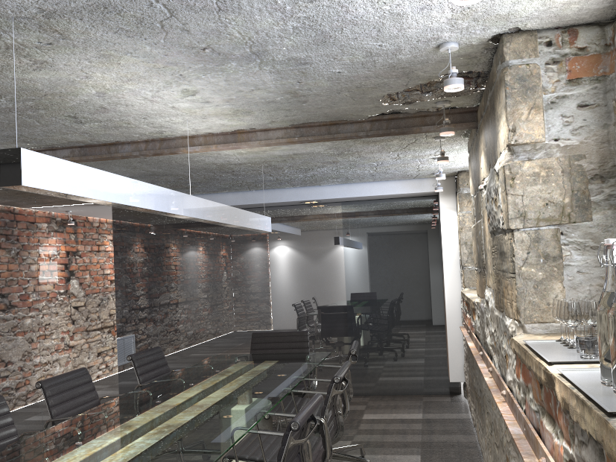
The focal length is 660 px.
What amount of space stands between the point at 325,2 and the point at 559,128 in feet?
3.10

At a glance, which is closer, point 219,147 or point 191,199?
point 191,199

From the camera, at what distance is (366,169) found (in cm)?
562

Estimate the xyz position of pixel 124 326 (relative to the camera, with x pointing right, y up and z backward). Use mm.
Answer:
(-2049, -1058, -7309)

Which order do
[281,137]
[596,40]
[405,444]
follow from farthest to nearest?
[405,444]
[281,137]
[596,40]

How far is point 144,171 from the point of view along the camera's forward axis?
5.09 meters

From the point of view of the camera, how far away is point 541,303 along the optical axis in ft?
7.67

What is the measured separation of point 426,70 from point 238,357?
2.79 m

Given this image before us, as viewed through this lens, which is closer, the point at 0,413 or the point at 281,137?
the point at 0,413

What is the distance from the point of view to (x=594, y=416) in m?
1.17

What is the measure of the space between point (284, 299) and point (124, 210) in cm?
208

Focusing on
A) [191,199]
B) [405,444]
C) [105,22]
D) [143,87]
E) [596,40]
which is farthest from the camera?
[405,444]

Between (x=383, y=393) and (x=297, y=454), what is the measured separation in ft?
14.0

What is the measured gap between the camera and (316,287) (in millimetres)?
6943

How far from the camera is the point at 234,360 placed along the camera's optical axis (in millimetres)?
4697

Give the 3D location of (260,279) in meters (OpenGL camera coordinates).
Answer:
(-0.51, -0.51, -7.06)

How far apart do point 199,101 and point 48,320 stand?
374cm

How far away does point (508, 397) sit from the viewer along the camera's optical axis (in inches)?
96.9

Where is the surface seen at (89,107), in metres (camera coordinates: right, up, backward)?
(-1.03, 0.58, -3.12)

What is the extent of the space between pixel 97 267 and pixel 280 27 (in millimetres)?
5343

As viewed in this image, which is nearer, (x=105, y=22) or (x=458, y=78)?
(x=105, y=22)

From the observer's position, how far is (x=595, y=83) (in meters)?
2.32

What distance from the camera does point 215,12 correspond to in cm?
206
